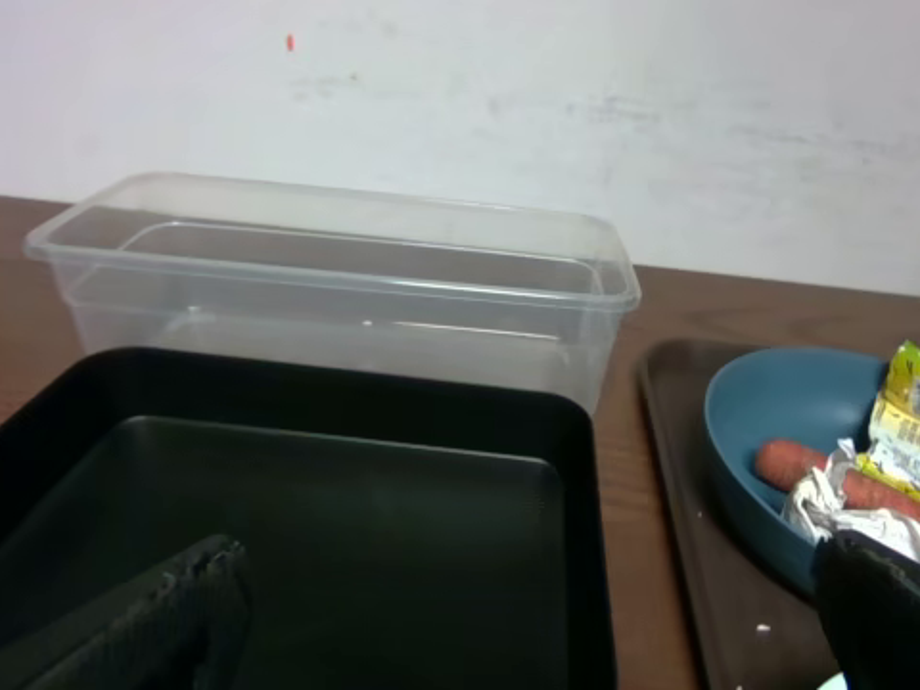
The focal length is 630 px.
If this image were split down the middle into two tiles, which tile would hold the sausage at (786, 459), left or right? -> Right.
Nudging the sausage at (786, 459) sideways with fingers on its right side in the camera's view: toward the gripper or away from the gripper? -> Toward the gripper.
